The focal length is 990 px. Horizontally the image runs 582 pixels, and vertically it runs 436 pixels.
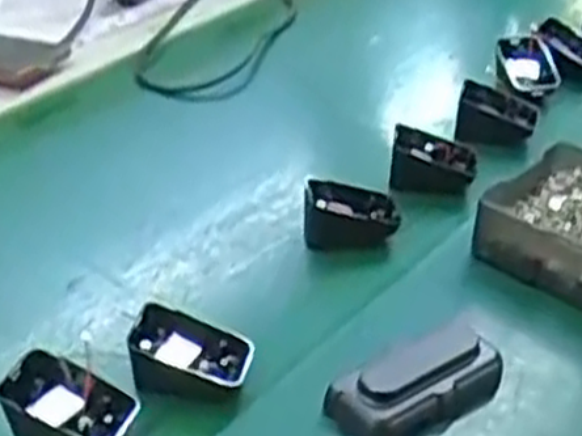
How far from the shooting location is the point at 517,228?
25.89 inches

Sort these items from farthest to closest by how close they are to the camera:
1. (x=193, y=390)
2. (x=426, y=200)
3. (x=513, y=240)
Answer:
(x=426, y=200), (x=513, y=240), (x=193, y=390)

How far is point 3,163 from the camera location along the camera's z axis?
945 mm

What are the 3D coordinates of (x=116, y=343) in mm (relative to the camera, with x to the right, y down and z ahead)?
(-111, 80, 624)

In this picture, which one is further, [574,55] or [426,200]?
[574,55]

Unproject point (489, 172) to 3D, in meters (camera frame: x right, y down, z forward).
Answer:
(0.167, -0.038, 0.832)

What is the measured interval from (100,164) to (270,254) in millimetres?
342

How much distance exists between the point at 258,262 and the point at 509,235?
0.566 feet

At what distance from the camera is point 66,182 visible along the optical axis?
0.978 meters

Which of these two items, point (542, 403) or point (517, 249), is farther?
point (517, 249)

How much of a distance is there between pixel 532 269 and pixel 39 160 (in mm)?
508

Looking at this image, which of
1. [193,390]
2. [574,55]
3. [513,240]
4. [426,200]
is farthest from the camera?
[574,55]

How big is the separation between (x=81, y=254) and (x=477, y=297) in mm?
481

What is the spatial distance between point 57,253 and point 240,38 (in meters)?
0.363

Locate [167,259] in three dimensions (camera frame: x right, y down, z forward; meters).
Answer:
(-0.087, 0.030, 0.701)

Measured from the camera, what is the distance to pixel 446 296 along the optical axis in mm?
670

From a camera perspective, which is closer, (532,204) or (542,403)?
(542,403)

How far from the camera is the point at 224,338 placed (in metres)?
0.590

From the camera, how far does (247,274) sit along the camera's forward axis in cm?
68.2

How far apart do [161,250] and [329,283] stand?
0.401 feet

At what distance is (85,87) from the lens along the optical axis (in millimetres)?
937

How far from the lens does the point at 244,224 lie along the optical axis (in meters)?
0.733

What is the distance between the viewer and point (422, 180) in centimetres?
77.7
